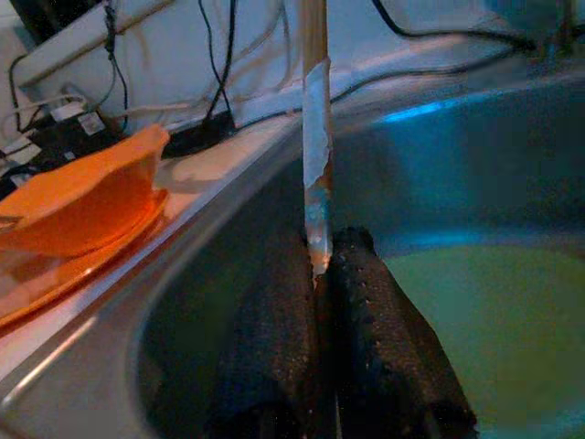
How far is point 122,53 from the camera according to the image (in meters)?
0.590

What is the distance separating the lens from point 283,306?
6.4cm

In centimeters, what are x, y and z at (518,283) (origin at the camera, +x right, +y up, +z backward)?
(20.4, -6.6, -32.8)

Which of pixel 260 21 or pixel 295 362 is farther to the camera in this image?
pixel 260 21

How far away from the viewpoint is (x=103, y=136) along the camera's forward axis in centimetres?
67.1

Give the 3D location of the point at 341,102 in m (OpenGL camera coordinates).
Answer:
(0.060, 0.135, -0.459)

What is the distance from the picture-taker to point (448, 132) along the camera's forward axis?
1.161 ft

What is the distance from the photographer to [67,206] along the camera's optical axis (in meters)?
0.253

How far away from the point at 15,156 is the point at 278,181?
1.772 feet

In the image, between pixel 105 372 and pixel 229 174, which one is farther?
pixel 229 174

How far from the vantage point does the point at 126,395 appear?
162 millimetres

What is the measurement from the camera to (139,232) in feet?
0.973

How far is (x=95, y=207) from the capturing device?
27.4cm

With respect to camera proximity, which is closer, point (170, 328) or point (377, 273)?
point (377, 273)

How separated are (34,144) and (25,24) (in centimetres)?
26.5

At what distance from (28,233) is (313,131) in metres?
0.257

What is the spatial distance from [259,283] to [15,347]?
0.238 m

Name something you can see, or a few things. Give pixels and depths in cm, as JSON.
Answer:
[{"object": "thin stick", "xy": [316, 137], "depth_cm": 9.8}]
